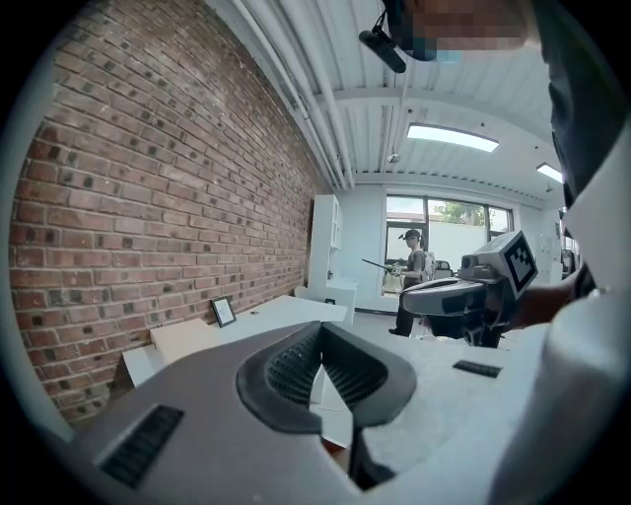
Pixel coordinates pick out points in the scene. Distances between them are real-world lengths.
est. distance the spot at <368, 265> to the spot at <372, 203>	129 centimeters
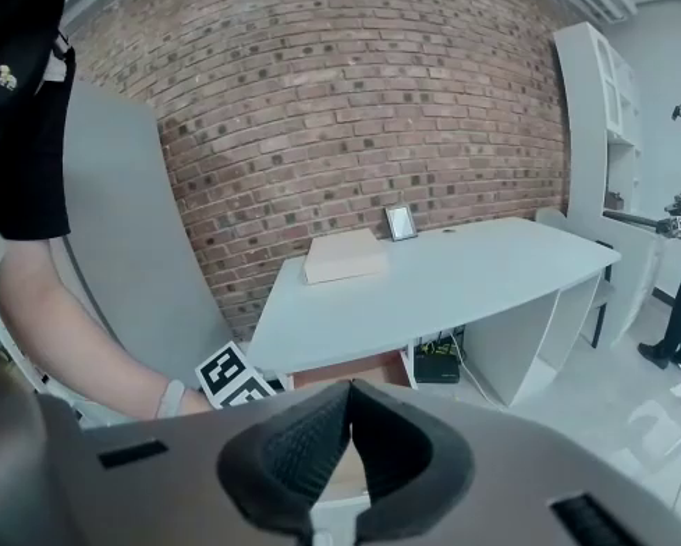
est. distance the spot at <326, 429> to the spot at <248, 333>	109 centimeters
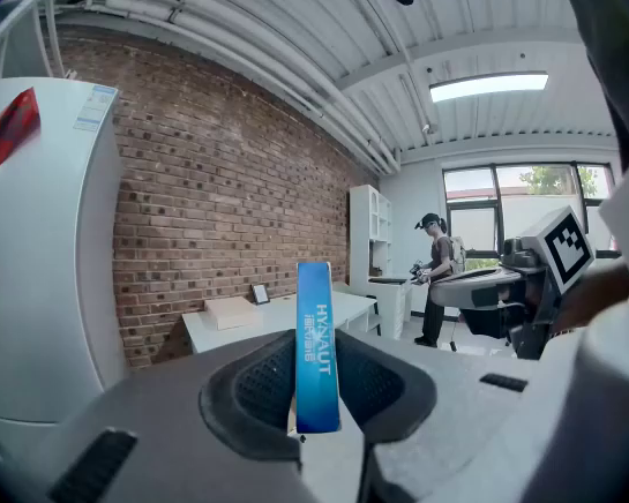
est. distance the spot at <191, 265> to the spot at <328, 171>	162 centimeters
